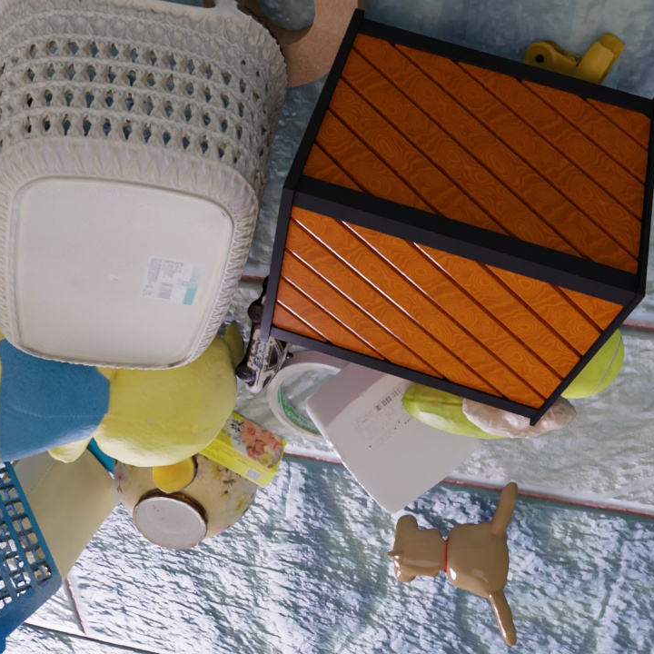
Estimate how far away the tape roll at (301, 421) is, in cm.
70.1
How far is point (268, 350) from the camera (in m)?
0.628
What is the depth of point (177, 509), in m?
0.764
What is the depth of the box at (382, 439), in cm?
66.0
